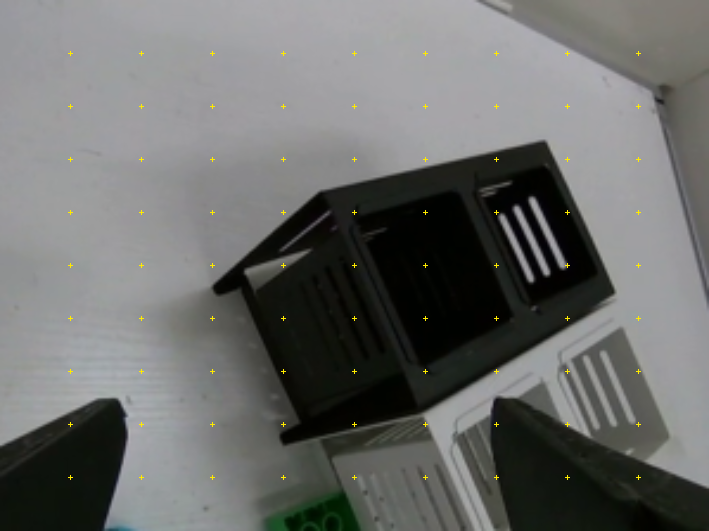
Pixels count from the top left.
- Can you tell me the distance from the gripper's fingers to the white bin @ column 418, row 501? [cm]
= 18.4
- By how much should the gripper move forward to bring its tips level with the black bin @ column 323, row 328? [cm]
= 12.9
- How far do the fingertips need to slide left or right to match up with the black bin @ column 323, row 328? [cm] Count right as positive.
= +0.4
